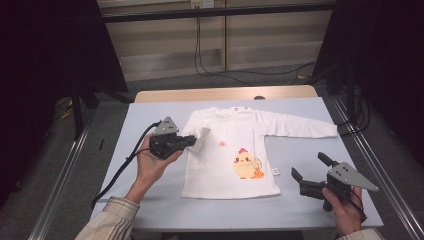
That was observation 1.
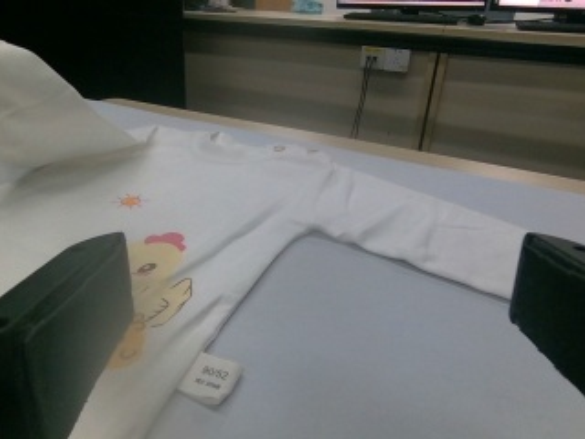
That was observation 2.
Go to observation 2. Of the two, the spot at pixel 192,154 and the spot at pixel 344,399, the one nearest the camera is the spot at pixel 344,399.
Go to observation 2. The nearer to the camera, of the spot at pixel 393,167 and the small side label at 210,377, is the small side label at 210,377.
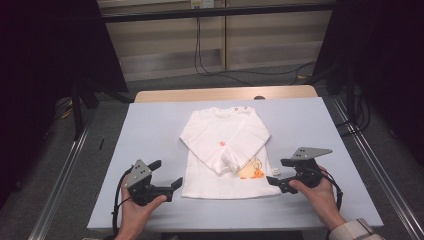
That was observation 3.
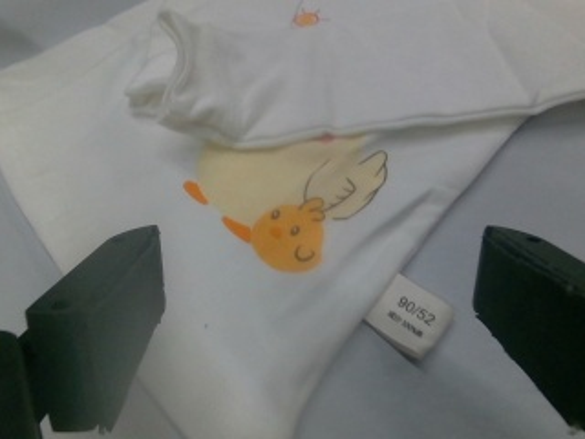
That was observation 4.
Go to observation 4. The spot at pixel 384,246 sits 0.153 m from the camera.
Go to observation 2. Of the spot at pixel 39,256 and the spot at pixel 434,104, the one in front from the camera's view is the spot at pixel 39,256.
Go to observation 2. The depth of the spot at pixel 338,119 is 1.571 m.
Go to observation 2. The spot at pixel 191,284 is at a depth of 0.239 m.
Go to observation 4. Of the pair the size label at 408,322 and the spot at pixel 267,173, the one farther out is the spot at pixel 267,173.
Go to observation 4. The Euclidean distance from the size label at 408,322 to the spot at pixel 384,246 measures 0.031 m.
